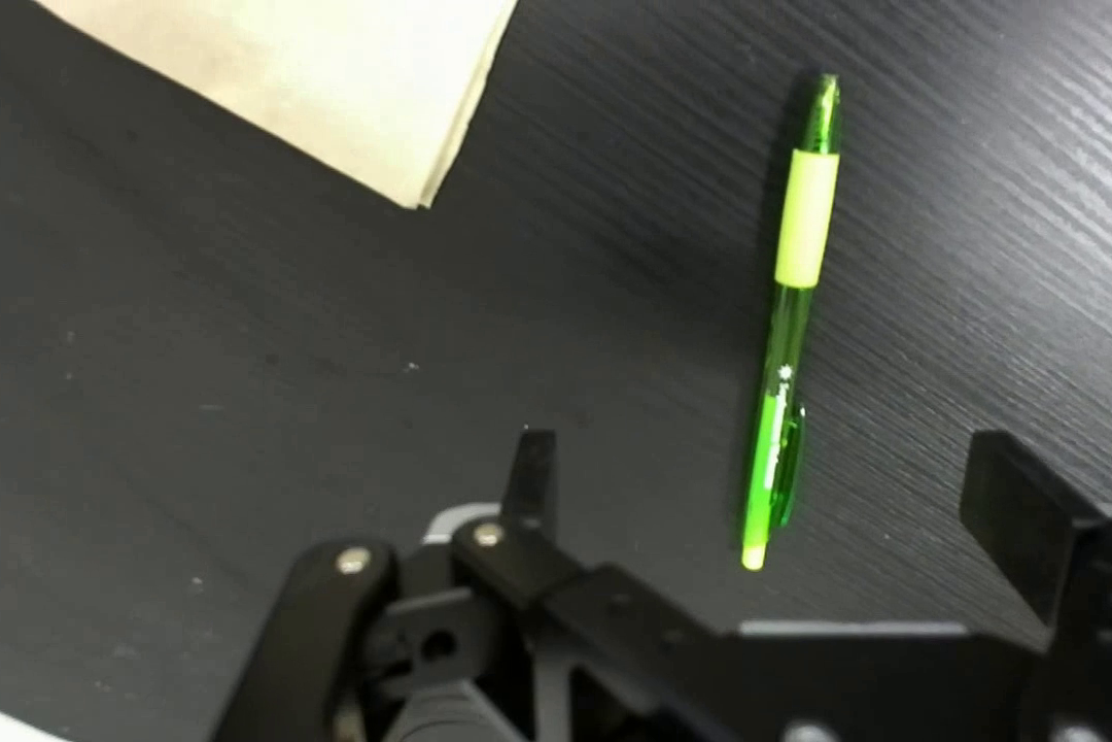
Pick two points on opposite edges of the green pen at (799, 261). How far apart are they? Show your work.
Actual size ~ 13.8 cm
Edges: (757, 571), (825, 75)
Size in pixels = sqrt((825 - 757)**2 + (571 - 75)**2) = 501 px
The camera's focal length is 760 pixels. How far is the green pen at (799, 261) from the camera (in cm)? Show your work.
Depth = focal length * actual size / size in pixels = 760 * 13.8 / 501 = 20.9 cm
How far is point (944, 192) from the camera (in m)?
0.182
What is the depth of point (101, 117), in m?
0.192
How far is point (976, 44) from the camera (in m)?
0.168
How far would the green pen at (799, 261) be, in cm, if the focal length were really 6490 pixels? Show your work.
Depth = focal length * actual size / size in pixels = 6490 * 13.8 / 501 = 178.8 cm
